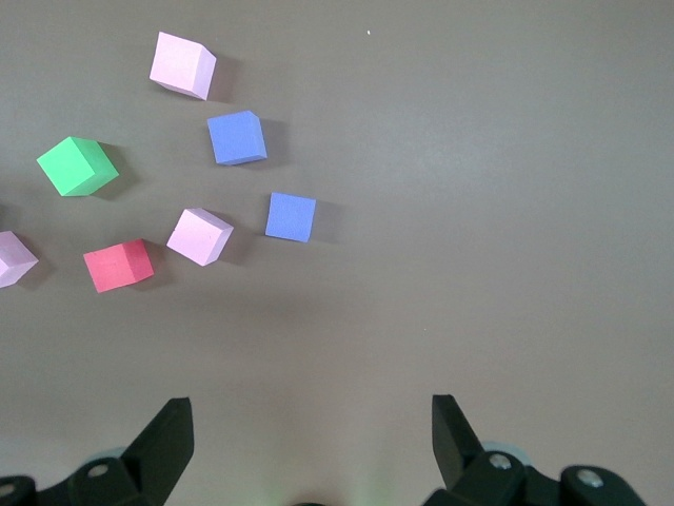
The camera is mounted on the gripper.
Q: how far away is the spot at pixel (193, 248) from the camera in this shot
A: 0.576m
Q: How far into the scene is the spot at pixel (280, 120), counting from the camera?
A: 0.606m
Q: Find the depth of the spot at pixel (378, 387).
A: 0.669m
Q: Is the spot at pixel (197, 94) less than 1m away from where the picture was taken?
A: yep
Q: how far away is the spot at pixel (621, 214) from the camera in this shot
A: 0.614m
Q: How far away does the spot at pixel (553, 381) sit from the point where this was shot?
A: 0.660m
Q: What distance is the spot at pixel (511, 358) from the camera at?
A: 0.655m
